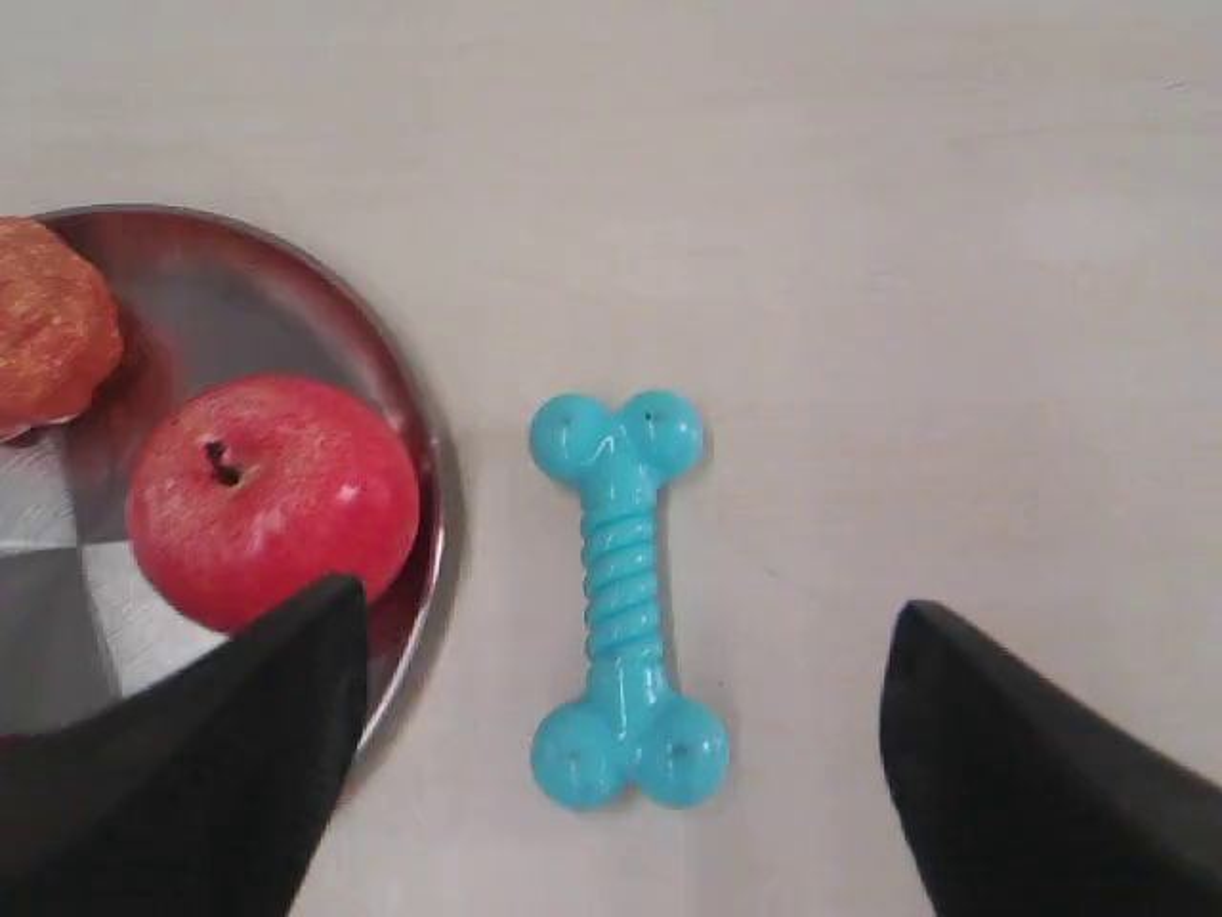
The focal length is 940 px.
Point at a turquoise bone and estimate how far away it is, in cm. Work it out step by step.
Position in the image: (625, 598)
Edge pixels: (616, 408), (631, 788)
Span in the image = √((631 - 616)² + (788 - 408)²) = 380 px
Real span ≈ 12.2 cm
Depth = focal length × real span / span in the image = 940 × 12.2 / 380 = 30.2 cm
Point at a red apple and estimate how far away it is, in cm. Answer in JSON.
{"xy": [270, 501], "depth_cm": 26.7}
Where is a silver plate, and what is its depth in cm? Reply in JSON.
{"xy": [251, 268], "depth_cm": 36.4}
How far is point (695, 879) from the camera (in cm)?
29.3
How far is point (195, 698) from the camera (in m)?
0.083
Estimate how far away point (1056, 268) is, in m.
0.365
